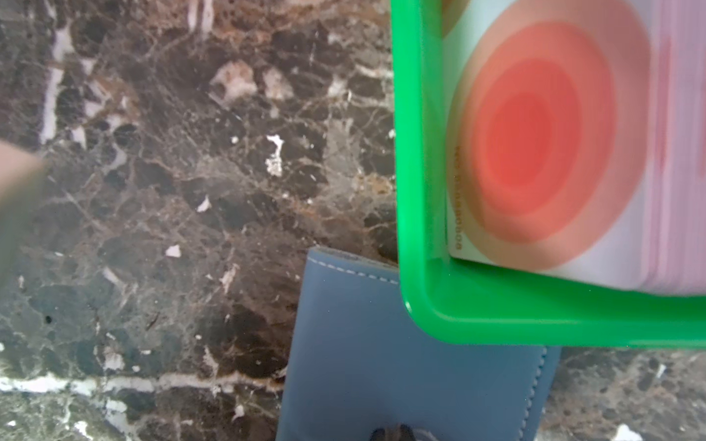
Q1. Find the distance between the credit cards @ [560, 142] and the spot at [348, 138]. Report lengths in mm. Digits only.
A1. 64

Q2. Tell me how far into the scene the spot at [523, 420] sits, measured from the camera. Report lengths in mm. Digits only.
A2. 81

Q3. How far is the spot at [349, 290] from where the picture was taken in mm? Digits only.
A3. 91

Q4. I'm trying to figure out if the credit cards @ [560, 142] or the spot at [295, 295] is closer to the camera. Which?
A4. credit cards @ [560, 142]

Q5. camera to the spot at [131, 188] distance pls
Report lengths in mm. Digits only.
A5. 131

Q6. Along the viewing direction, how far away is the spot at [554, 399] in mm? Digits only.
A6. 95

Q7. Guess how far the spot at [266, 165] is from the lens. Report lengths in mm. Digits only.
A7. 117

